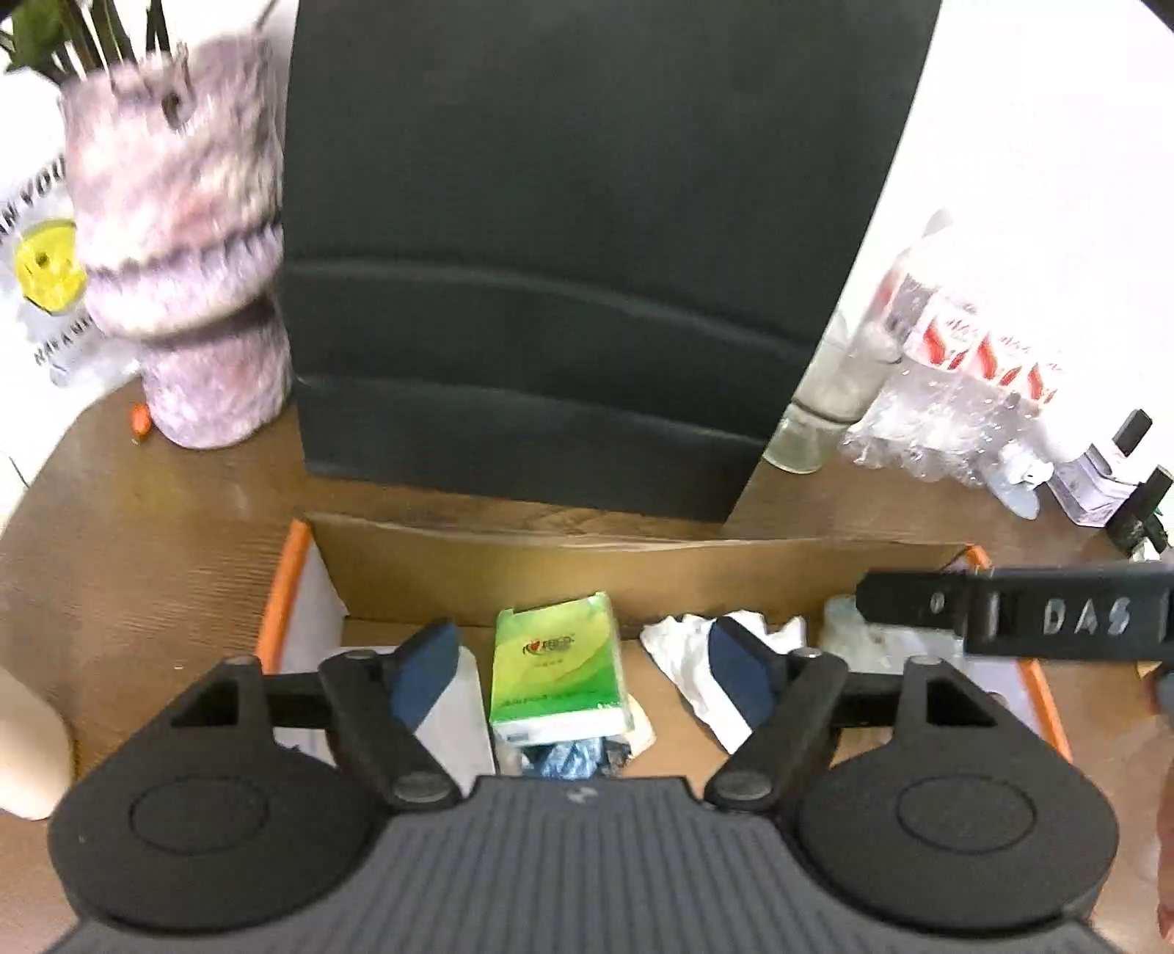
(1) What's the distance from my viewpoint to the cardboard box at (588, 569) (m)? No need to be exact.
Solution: about 0.22 m
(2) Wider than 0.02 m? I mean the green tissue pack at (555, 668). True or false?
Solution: true
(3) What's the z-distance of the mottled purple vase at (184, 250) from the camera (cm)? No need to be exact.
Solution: about 19 cm
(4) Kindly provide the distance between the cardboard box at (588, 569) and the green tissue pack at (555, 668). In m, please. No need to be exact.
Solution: about 0.04 m
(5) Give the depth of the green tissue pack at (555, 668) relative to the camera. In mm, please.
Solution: about 196 mm
